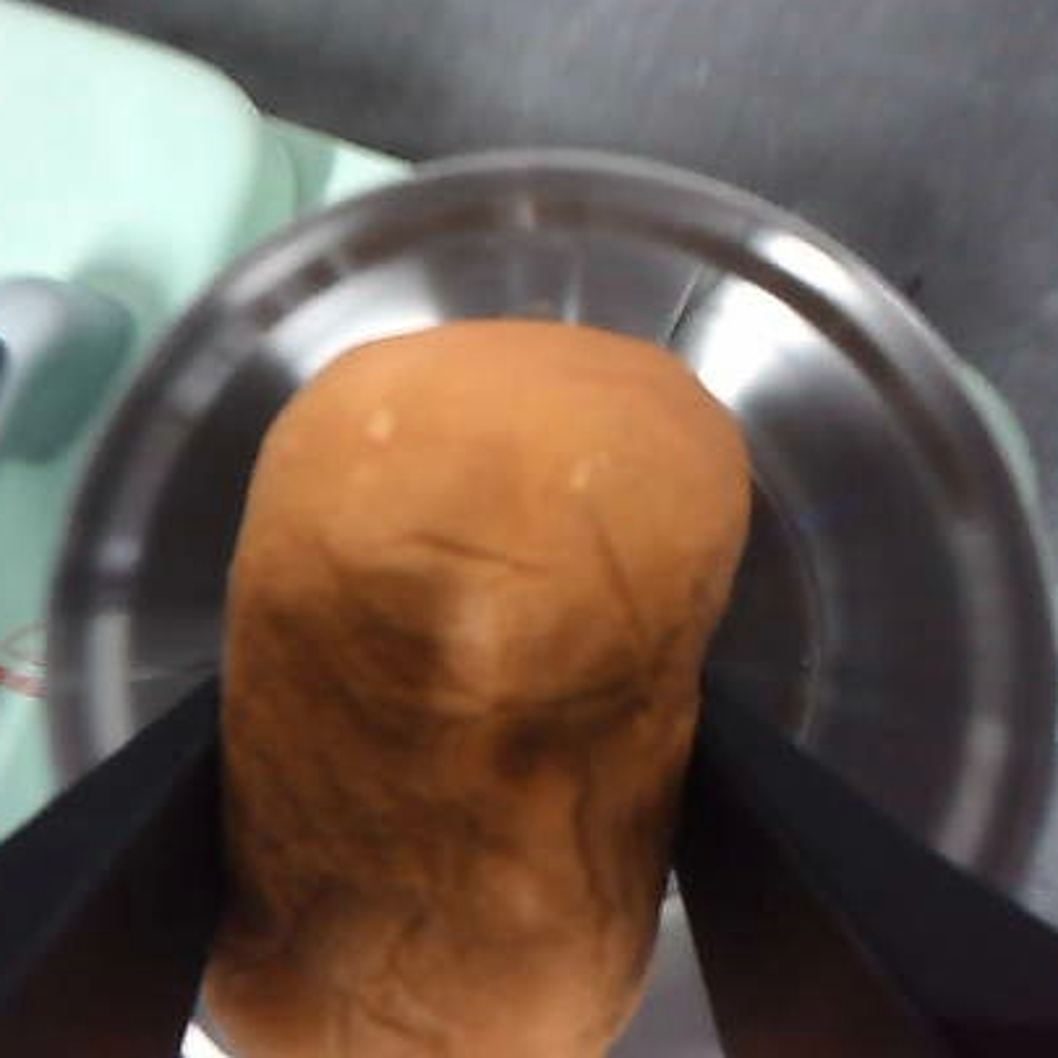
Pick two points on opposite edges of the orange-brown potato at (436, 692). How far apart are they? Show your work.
Real size ≈ 4.2 cm
Edges: (226, 678), (695, 711)
Size in the image = √((695 - 226)² + (711 - 678)²) = 470 px
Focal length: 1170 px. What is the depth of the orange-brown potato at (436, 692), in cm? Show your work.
Distance = focal length × real size / size in the image = 1170 × 4.2 / 470 = 10.5 cm
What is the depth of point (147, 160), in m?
0.251
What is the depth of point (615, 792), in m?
0.098
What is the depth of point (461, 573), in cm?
9.6
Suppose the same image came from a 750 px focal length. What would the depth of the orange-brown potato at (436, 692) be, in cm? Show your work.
Distance = focal length × real size / size in the image = 750 × 4.2 / 470 = 6.7 cm
